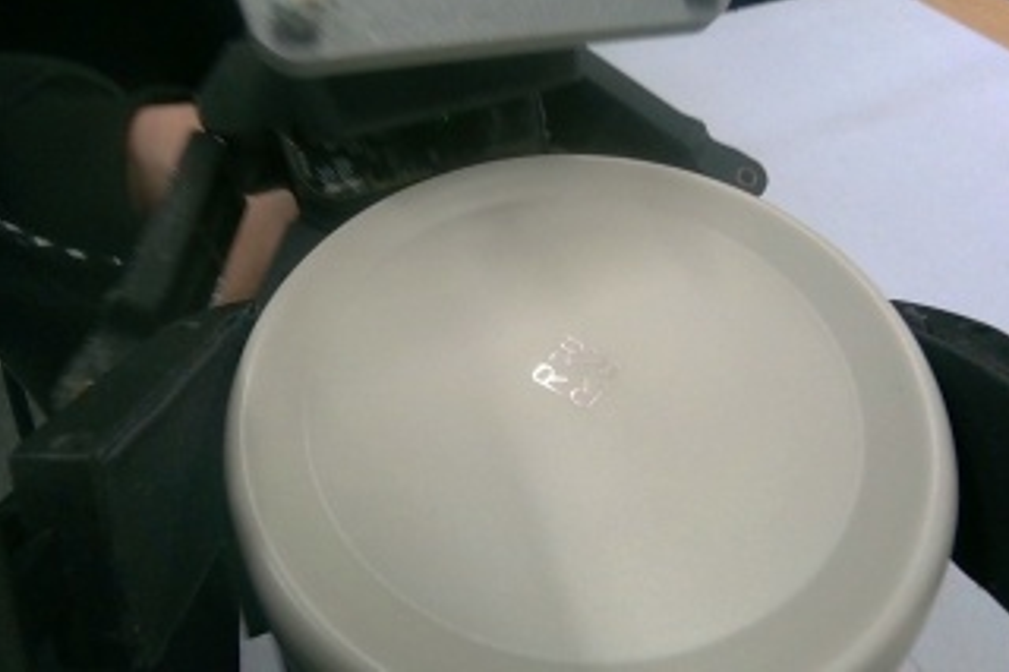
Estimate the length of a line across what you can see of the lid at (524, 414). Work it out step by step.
True size ≈ 7.6 cm
Edge pixels: (231, 414), (941, 414)
Apparent size = 941 - 231 = 710 px
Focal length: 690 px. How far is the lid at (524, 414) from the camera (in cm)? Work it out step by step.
Depth = focal length · true size / apparent size = 690 · 7.6 / 710 = 7.4 cm
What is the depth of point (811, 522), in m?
0.068
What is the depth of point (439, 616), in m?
0.062
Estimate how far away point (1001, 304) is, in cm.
30.2
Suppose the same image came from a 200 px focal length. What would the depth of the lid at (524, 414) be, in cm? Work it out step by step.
Depth = focal length · true size / apparent size = 200 · 7.6 / 710 = 2.1 cm
